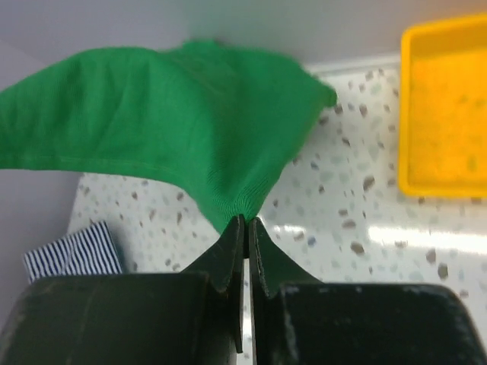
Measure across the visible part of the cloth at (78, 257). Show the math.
True size ~ 18.9 cm
Edge pixels: (28, 274), (113, 246)
Size in the image = sqrt((113 - 28)**2 + (274 - 246)**2) = 89 px
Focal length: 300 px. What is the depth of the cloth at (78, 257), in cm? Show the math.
Depth = focal length * true size / size in the image = 300 * 18.9 / 89 = 63.7 cm
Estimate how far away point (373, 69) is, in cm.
50.0
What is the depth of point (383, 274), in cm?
43.1
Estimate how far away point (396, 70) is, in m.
0.484
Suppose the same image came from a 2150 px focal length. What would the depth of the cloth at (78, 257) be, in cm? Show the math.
Depth = focal length * true size / size in the image = 2150 * 18.9 / 89 = 456.6 cm
